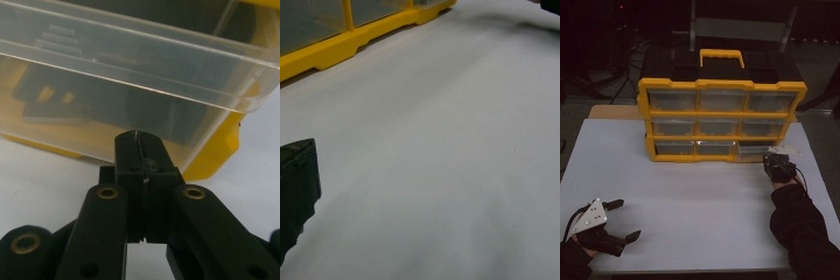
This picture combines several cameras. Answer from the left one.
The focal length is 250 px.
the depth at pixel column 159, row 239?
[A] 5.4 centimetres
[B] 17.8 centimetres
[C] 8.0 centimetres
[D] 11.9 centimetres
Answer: C
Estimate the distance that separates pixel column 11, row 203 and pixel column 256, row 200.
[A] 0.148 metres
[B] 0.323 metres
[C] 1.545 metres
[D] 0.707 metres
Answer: A
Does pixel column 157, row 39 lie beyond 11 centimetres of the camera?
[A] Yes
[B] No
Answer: B
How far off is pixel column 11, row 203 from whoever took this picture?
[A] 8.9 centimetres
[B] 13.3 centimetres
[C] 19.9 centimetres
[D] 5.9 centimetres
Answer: B
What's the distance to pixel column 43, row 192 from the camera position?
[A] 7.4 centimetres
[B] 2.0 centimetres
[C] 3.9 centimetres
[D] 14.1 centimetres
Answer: D
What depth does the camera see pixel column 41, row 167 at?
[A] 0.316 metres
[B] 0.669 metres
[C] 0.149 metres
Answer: C
